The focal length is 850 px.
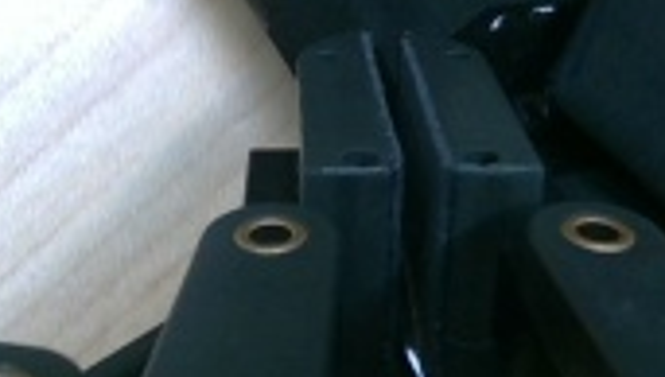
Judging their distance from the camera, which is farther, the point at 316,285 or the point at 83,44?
the point at 83,44

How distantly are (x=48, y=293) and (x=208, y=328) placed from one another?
1.95 inches

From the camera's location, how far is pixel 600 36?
11.7 centimetres

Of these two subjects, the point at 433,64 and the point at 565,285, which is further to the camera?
the point at 433,64

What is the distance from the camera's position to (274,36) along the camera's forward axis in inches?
4.44

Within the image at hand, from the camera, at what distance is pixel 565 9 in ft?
0.390

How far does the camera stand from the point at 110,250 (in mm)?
110

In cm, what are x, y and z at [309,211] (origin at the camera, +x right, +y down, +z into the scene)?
(-0.2, 0.2, 8.0)

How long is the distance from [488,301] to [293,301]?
2.5cm

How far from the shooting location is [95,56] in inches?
4.58

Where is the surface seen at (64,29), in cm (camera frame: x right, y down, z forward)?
(-3.8, -2.2, 11.7)

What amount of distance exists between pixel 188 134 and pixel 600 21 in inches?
2.36

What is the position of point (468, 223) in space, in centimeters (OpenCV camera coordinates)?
(1.3, 0.3, 8.1)

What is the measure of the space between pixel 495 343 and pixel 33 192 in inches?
2.45

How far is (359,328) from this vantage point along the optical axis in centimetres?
8.4

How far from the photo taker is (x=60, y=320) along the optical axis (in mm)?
106

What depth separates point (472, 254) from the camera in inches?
3.25

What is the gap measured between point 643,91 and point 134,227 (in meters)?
0.071

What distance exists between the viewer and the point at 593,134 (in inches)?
4.38

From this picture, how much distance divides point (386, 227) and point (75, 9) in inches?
2.44
